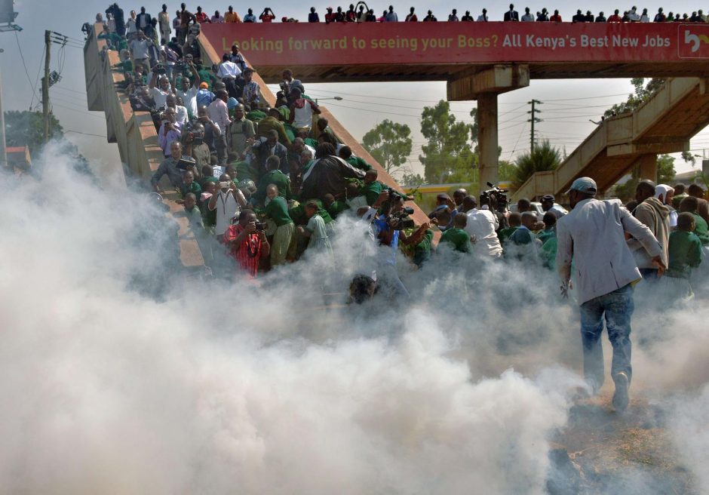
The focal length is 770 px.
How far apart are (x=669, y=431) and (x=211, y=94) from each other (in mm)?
10083

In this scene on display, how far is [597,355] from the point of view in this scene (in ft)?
17.6

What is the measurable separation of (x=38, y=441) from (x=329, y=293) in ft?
13.3

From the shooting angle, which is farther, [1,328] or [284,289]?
[284,289]

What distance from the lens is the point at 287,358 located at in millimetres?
4418

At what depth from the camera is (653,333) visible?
22.0 ft

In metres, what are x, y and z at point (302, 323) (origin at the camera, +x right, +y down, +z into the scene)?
(-0.42, 0.61, 6.19)

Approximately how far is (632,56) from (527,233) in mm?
18803

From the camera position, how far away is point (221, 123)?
38.2ft

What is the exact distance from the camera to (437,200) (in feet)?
30.2

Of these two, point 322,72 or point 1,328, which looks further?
point 322,72

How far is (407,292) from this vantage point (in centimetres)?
771

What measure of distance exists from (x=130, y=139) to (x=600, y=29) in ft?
55.9

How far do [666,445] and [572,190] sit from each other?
6.43 feet

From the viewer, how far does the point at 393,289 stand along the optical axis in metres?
7.47

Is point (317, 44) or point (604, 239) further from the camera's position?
point (317, 44)

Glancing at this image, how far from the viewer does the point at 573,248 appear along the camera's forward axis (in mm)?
5449

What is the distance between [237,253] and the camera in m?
7.69

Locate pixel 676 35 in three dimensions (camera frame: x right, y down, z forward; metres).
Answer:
(10.46, -6.86, 24.83)

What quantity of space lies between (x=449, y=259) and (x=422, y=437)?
4188 mm

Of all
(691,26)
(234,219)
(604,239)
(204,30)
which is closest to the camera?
(604,239)

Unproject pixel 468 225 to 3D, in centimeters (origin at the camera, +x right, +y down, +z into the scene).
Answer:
(121, -23, 816)

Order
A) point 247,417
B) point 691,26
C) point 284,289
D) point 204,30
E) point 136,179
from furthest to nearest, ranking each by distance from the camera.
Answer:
point 691,26
point 204,30
point 136,179
point 284,289
point 247,417
